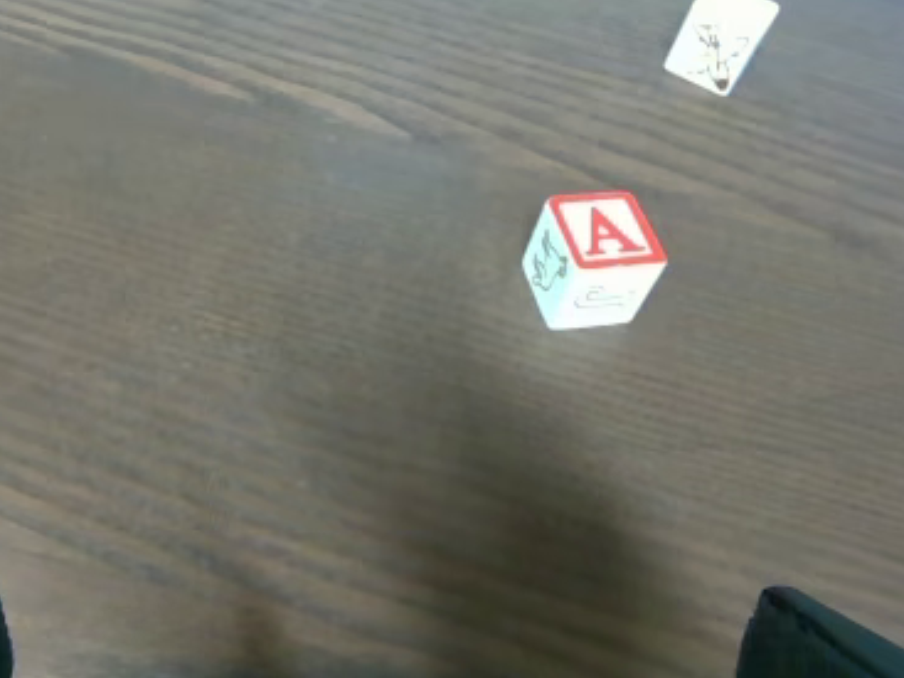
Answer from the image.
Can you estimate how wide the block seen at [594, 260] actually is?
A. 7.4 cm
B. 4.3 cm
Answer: B.
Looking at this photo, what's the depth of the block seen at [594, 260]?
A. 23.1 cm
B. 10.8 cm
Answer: A.
